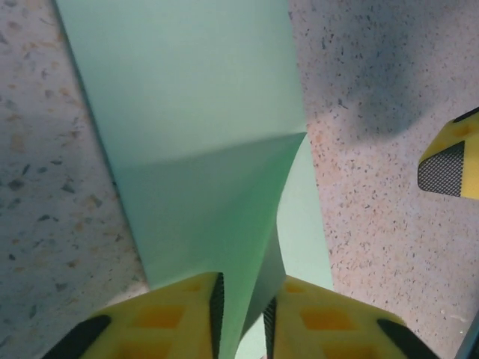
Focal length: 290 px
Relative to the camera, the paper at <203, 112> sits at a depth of 112 millimeters.
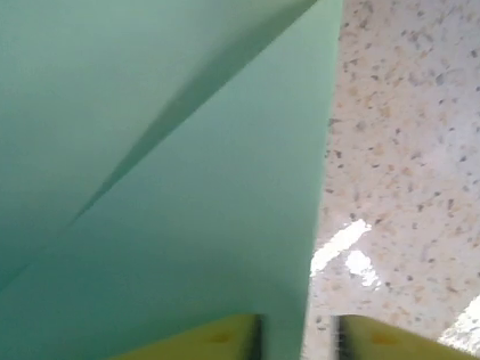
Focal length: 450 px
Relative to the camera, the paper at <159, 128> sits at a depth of 93 millimeters.
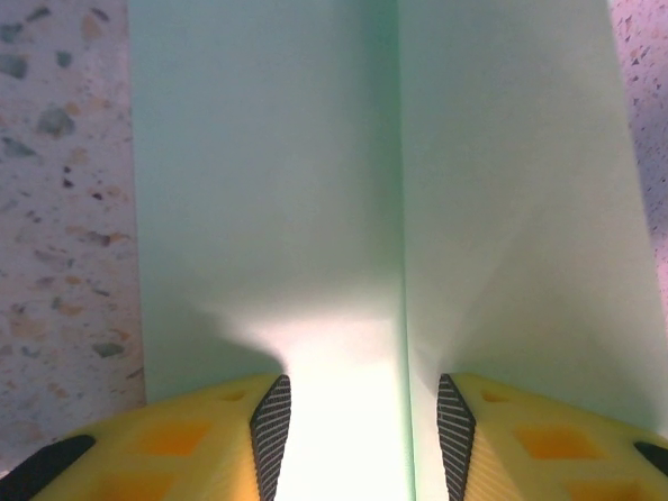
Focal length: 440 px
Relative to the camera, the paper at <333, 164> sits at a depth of 75 millimeters.
